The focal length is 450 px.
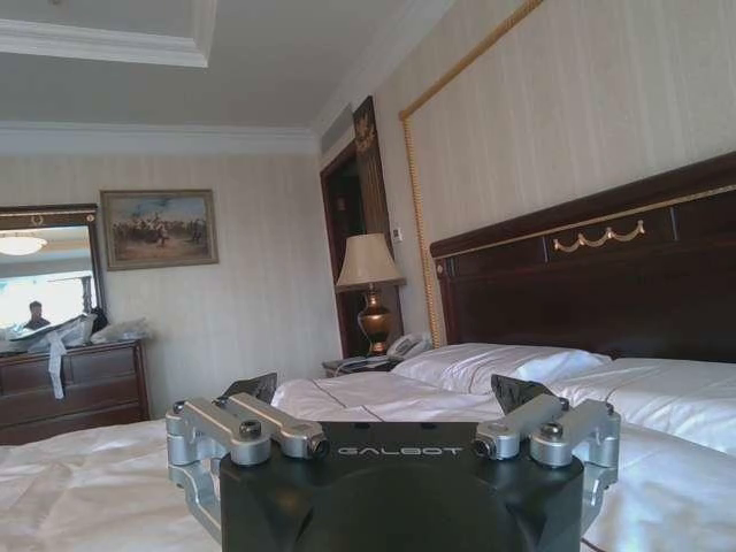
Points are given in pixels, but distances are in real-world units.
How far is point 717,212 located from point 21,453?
83.78 inches

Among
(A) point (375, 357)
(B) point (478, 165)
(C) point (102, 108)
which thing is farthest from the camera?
(C) point (102, 108)

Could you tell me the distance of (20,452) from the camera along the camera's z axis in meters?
1.421

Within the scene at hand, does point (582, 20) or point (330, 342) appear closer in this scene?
point (582, 20)

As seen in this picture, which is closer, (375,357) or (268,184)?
(375,357)

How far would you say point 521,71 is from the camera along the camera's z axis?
176.9 cm

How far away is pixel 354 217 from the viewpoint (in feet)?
13.040

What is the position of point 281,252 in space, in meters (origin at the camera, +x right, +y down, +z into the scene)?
(-0.708, -0.233, 3.862)

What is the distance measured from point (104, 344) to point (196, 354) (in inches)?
29.87

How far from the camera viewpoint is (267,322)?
3762mm

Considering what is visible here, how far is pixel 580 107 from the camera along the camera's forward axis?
1541mm

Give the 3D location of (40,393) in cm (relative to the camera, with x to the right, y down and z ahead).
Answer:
(-195.7, 69.3, 269.9)

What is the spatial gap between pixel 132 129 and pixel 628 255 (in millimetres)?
3524

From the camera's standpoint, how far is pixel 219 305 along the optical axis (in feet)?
11.881

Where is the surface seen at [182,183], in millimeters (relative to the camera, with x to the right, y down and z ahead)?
(-1454, -771, 3590)

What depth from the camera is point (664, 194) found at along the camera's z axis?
1262 mm

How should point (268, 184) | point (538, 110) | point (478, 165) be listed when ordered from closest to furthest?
point (538, 110) < point (478, 165) < point (268, 184)

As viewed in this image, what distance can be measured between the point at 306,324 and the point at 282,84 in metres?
1.914

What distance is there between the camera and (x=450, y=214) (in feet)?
7.588

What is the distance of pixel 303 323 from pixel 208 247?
999 mm

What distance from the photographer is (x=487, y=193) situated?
6.661 feet

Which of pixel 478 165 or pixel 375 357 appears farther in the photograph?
pixel 375 357

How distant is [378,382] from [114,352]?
211.7 centimetres
